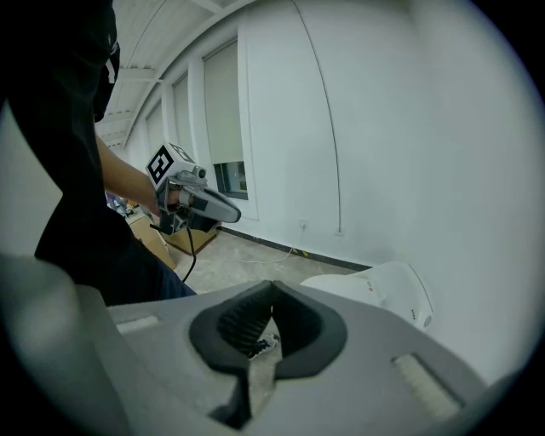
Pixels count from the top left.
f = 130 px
(1) Between the surface at (x=254, y=197) and the toilet @ (x=374, y=289), how far is it?
A. 2.56 m B. 0.63 m C. 1.27 m
Solution: C
(2) Under 3 m from the camera, the surface at (x=254, y=197)?
A. Yes B. No
Solution: A
(3) Based on this photo, what's the distance between the surface at (x=190, y=283) and the surface at (x=182, y=238)?
A. 0.51 m B. 2.92 m C. 0.92 m D. 1.64 m
Solution: A
(4) What is the direct line distance between the surface at (x=384, y=178) and the surface at (x=311, y=226)?
A. 1.72 m B. 0.74 m C. 1.13 m D. 0.49 m
Solution: B
(5) What's the distance to the surface at (x=311, y=226) from the camera position?
A. 1.75 m B. 2.54 m C. 0.84 m D. 1.21 m
Solution: D
(6) From the camera's point of view, is the surface at (x=190, y=283) or the toilet @ (x=374, y=289) farther away?
A. the toilet @ (x=374, y=289) B. the surface at (x=190, y=283)
Solution: B
(7) Does the surface at (x=384, y=178) appear closer to the camera than the surface at (x=182, y=238) in this picture?
A. Yes B. No
Solution: A
